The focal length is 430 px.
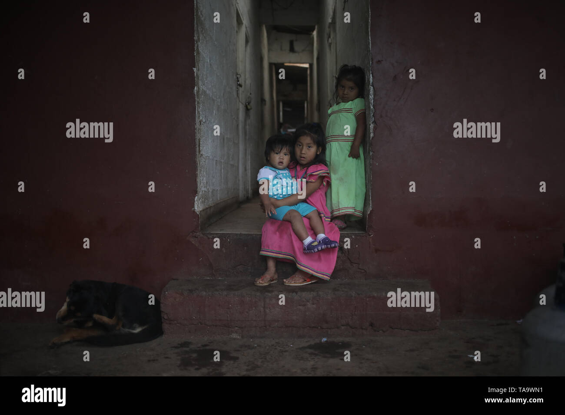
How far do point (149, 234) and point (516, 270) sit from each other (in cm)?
303

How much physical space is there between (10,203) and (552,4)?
473 centimetres

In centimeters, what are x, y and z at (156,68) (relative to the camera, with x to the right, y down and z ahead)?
(-103, -113, 353)

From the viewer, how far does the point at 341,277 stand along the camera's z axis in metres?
3.57

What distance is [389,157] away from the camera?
3.55 meters

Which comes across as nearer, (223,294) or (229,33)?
(223,294)

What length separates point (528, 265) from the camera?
3553mm

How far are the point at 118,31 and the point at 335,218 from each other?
2.41 metres

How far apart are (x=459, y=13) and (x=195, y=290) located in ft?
9.93

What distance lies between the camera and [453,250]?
11.7 feet

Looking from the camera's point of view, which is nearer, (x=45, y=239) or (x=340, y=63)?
(x=45, y=239)

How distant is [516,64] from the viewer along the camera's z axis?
3.51 metres

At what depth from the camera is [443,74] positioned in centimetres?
352

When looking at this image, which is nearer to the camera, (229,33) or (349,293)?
(349,293)

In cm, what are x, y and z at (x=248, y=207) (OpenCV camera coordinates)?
(-54, 0, 694)

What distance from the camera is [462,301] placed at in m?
3.60

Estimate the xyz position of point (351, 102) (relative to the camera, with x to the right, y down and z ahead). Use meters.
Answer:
(0.61, -0.93, 3.87)

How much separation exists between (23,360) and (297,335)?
1.85 metres

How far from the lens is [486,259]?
3.56 meters

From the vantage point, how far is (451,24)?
11.5 ft

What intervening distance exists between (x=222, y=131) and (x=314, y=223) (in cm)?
233
